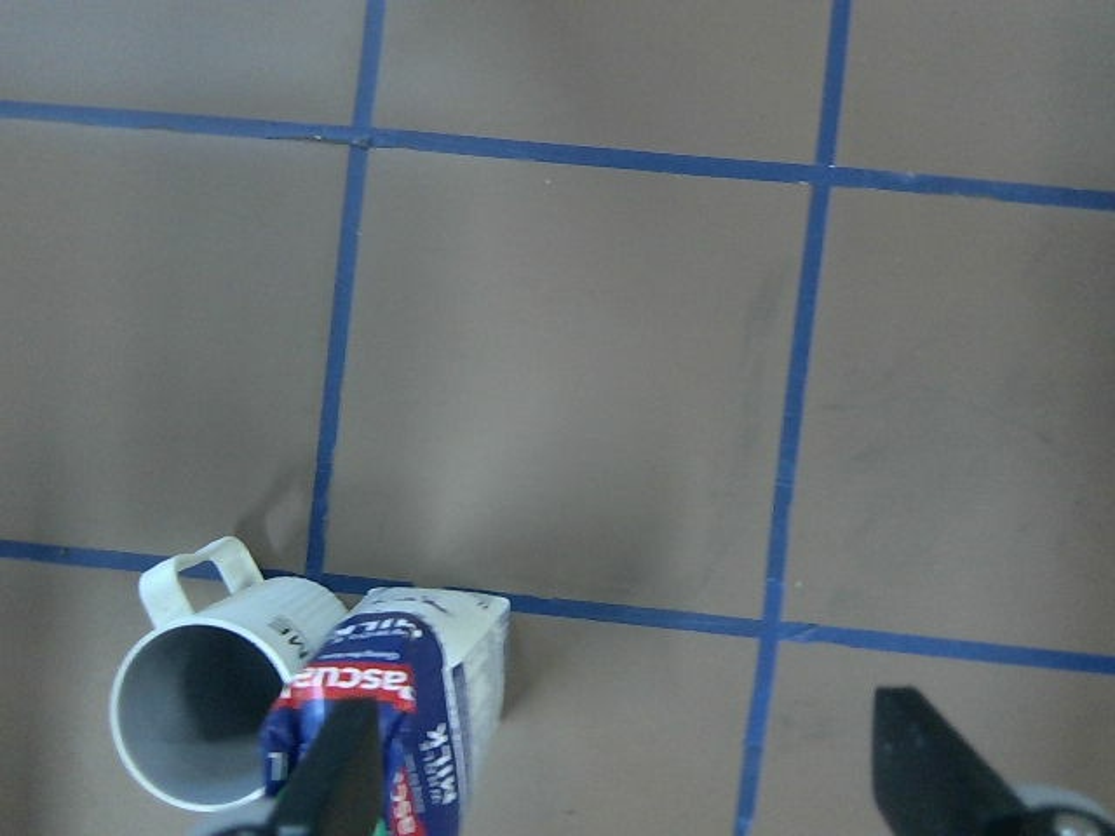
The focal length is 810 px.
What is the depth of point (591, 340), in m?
0.424
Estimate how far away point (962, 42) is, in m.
0.413
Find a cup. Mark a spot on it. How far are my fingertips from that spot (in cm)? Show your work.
Where the fingertips would meet: pixel (622, 715), depth: about 16.0 cm
Cup: pixel (195, 687), depth: about 39.0 cm
Ahead = object depth - fingertip depth = 39.0 - 16.0 = 23.0 cm
Right of the fingertips: about -19.1 cm
Down from the fingertips: about 7.3 cm
Straight-line distance = sqrt(ahead^2 + right^2 + down^2) = sqrt(23.0^2 + (-19.1)^2 + 7.3^2) = 30.8 cm
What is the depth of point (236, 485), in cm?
43.2
